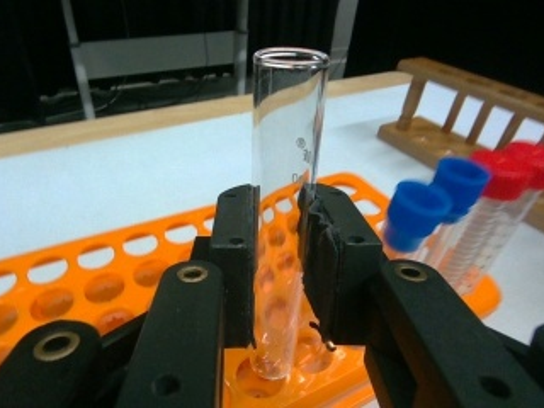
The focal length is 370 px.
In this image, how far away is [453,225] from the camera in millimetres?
135

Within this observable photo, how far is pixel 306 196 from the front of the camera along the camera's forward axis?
0.075 m

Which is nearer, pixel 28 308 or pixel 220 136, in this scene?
pixel 28 308

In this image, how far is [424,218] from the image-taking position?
0.109 m

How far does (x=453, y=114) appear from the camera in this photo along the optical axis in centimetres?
40.4

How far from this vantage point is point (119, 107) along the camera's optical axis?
6.082 ft

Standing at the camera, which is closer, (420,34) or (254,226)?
(254,226)

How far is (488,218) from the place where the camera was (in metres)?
0.143

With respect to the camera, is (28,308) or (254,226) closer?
(254,226)

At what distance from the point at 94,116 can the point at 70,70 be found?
521mm

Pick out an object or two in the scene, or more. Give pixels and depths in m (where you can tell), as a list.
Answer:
- clear glass test tube [291, 170]
- orange rack [55, 288]: 0.163 m

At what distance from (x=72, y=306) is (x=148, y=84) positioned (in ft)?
7.214

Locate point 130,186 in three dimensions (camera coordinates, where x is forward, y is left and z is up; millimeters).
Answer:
(310, 122, 15)

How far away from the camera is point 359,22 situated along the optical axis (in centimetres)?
147.5

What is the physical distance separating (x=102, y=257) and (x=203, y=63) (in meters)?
1.699

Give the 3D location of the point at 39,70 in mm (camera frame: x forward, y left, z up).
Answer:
(1769, 1169, 673)

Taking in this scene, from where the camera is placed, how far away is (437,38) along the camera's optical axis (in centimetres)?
120.7
